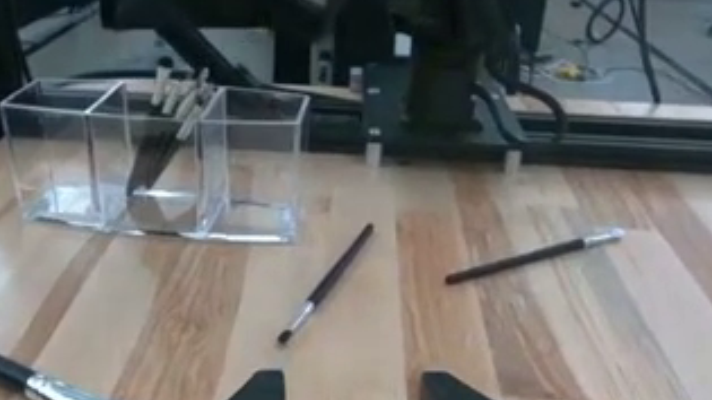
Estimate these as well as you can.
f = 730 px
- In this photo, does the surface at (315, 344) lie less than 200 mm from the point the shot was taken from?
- no
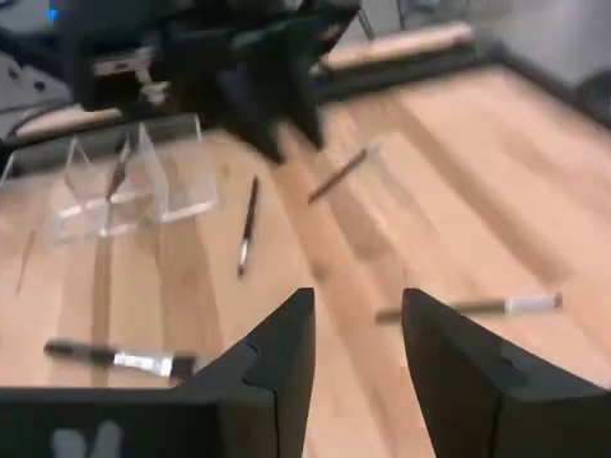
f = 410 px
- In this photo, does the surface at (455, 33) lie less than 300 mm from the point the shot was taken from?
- no
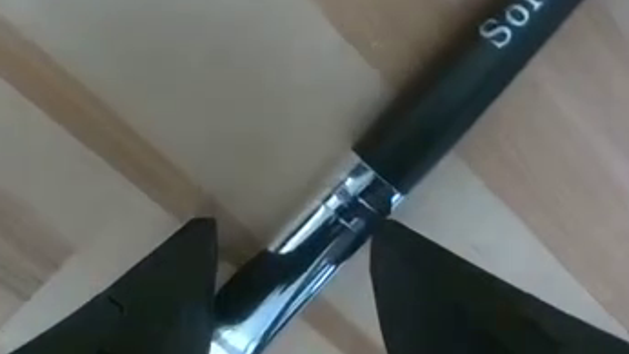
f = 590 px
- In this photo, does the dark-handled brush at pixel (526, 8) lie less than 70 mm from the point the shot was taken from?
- no
